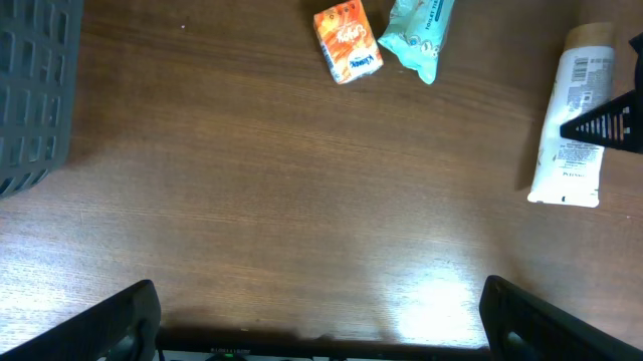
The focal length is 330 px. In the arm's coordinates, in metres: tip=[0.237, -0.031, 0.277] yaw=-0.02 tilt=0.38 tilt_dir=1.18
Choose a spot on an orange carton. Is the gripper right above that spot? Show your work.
Orange carton: pixel (343, 28)
Going straight down, the gripper lands at: (284, 185)
Gap right in the picture ≈ 0.059 m
Gap up in the picture ≈ 0.169 m
Picture right, in the arm's axes = (cos(yaw), sin(yaw)) = (cos(-0.02), sin(-0.02)) = (1.000, -0.020)
Picture up, in the arm's axes = (-sin(yaw), cos(yaw)) = (0.020, 1.000)
Move = gap right × picture right + gap up × picture up = 0.059 × (1.000, -0.020) + 0.169 × (0.020, 1.000) = (0.062, 0.168) m
New position = tip + move = (0.237, -0.031) + (0.062, 0.168) = (0.299, 0.137) m
Distance to move = √(0.062² + 0.168²) = 0.179 m
Lined up (within 0.02 m)? 0.179 ≥ 0.02, so no
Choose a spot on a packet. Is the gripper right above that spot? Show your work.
Packet: pixel (414, 36)
Going straight down, the gripper lands at: (284, 185)
Gap right in the picture ≈ 0.131 m
Gap up in the picture ≈ 0.161 m
Picture right, in the arm's axes = (cos(yaw), sin(yaw)) = (cos(-0.02), sin(-0.02)) = (1.000, -0.020)
Picture up, in the arm's axes = (-sin(yaw), cos(yaw)) = (0.020, 1.000)
Move = gap right × picture right + gap up × picture up = 0.131 × (1.000, -0.020) + 0.161 × (0.020, 1.000) = (0.134, 0.158) m
New position = tip + move = (0.237, -0.031) + (0.134, 0.158) = (0.371, 0.127) m
Distance to move = √(0.134² + 0.158²) = 0.207 m
Lined up (within 0.02 m)? 0.207 ≥ 0.02, so no
